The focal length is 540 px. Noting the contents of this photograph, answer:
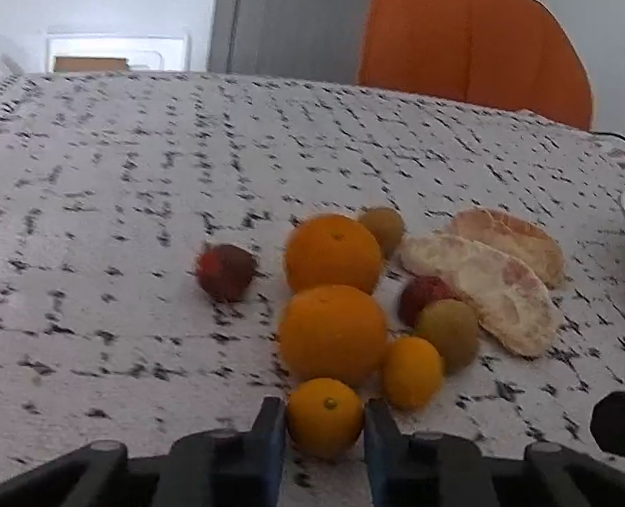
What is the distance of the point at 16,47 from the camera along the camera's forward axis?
4.739ft

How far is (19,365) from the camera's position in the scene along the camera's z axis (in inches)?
6.59

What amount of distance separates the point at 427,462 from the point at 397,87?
71.6 cm

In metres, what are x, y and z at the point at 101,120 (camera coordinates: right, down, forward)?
(-0.155, -0.099, 0.365)

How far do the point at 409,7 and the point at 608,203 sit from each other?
481 millimetres

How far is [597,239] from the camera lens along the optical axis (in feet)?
1.119

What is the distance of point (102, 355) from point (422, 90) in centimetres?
71.2

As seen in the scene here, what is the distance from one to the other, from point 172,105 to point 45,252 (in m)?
0.224

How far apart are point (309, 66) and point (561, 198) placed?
145.9cm

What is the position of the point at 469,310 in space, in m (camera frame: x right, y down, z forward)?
(0.062, 0.022, 0.206)

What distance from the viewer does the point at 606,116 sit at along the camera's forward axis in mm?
1155

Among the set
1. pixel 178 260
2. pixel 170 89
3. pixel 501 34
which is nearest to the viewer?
pixel 178 260

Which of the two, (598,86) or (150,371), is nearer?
(150,371)

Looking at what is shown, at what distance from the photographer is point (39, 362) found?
172 millimetres

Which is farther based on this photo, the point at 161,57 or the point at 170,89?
the point at 161,57

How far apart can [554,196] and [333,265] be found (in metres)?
0.263

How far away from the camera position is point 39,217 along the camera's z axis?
0.242 m

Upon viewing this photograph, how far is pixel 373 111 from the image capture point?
471mm

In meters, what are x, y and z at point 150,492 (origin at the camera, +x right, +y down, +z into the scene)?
(-0.030, 0.043, 0.088)

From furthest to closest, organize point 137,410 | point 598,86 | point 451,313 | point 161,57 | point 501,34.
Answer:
point 161,57
point 598,86
point 501,34
point 451,313
point 137,410

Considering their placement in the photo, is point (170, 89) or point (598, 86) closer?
point (170, 89)

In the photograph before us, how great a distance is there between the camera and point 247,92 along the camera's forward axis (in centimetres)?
47.2

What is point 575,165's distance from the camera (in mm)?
472
